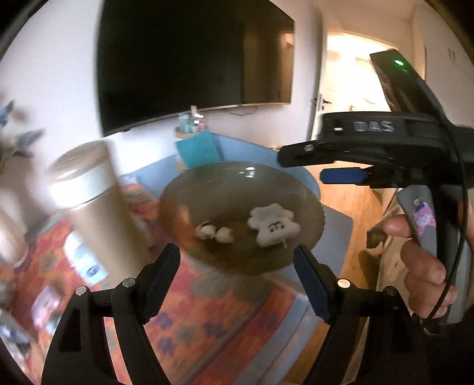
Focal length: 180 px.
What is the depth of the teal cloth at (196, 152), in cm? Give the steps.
Actual span ~ 9.4 cm
Opposite edges: (182, 158), (216, 144)
Span in the image = sqrt((216 - 182)**2 + (158 - 144)**2) = 37 px
Depth = focal length * actual span / span in the image = 180 * 9.4 / 37 = 45.7 cm
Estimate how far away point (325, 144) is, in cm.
10.0
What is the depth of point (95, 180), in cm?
10.9
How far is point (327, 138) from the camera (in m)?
0.093
